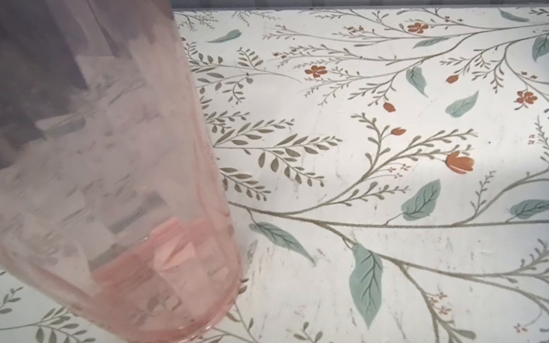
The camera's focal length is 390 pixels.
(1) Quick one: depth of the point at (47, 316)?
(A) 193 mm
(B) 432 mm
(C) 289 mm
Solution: A
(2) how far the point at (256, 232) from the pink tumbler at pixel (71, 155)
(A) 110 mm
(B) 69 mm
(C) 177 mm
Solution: A
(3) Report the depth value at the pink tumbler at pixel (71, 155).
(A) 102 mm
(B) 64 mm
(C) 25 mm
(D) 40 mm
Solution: A
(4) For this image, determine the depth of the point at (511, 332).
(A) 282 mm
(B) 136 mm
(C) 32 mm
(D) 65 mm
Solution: B
